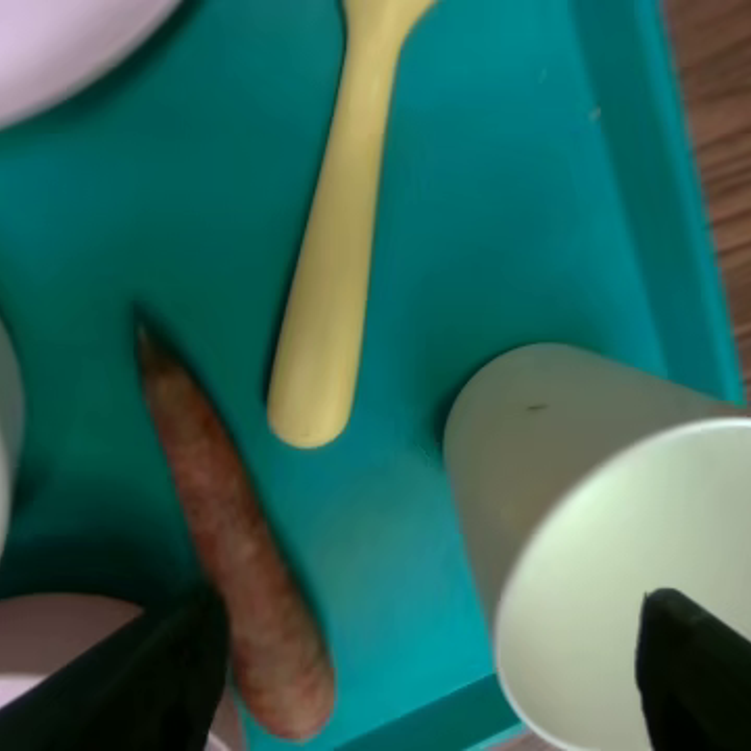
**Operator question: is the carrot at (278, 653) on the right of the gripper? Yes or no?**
No.

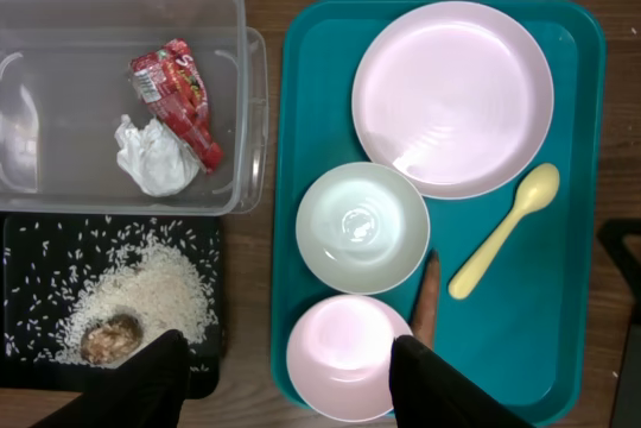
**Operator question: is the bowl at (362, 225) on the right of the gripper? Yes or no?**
Yes.

